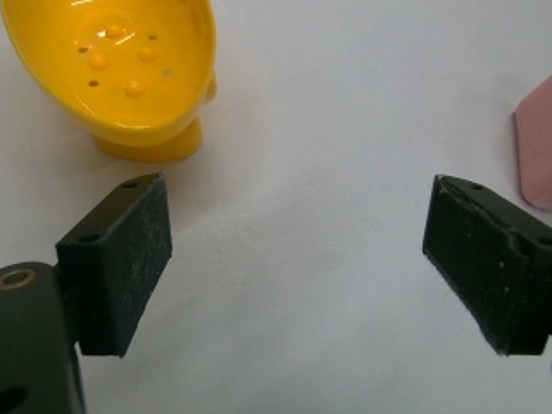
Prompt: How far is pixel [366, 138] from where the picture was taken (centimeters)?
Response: approximately 20.4cm

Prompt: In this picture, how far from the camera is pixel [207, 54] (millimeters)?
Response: approximately 139mm

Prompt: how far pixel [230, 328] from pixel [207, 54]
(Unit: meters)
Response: approximately 0.105m

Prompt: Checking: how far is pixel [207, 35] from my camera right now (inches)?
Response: approximately 5.6in

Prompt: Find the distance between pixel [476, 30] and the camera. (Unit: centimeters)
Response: approximately 27.4cm

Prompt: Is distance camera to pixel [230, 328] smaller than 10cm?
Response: no

